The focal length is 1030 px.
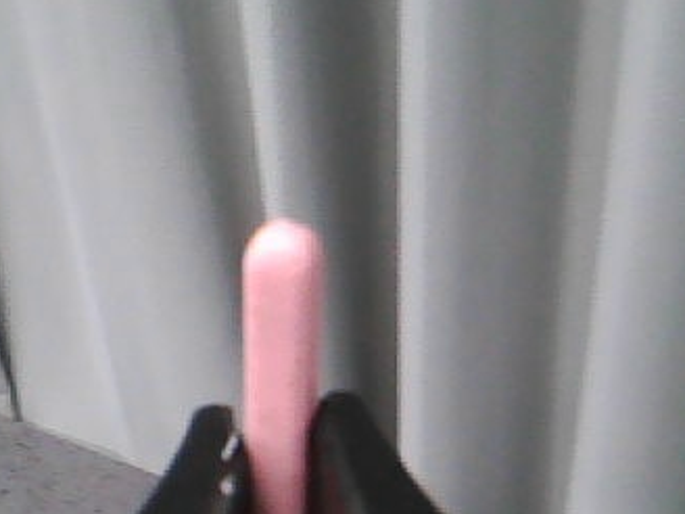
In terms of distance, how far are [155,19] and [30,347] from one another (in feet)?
0.90

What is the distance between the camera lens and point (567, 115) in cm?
46.6

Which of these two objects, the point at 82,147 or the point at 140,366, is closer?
the point at 82,147

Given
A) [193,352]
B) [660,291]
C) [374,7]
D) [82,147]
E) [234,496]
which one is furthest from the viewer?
[193,352]

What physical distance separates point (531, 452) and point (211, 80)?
0.26 m

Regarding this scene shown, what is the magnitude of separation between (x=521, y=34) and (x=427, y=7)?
45 millimetres

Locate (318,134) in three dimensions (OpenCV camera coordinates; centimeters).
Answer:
(-1.2, -5.9, 49.4)

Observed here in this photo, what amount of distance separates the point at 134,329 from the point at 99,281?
0.112ft

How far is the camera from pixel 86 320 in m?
0.62

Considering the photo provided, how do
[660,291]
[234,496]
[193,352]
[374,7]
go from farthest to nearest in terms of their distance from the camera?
[193,352] > [374,7] > [660,291] > [234,496]

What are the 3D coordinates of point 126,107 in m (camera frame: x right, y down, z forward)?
(-0.109, -0.075, 0.508)

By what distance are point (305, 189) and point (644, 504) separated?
21.7 cm

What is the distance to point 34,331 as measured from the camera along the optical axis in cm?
65.5

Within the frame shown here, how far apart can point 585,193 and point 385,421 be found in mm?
197

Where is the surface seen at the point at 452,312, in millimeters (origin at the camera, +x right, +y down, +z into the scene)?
(53, 27, 510)

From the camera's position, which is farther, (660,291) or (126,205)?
(126,205)

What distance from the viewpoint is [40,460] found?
0.66 meters

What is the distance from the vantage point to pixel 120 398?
0.63 m

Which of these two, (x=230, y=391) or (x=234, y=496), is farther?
(x=230, y=391)

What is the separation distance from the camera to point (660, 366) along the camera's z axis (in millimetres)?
463

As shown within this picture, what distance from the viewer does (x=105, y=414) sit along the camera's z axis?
0.65 meters

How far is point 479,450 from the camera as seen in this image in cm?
56.1

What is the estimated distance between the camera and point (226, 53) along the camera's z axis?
507 millimetres
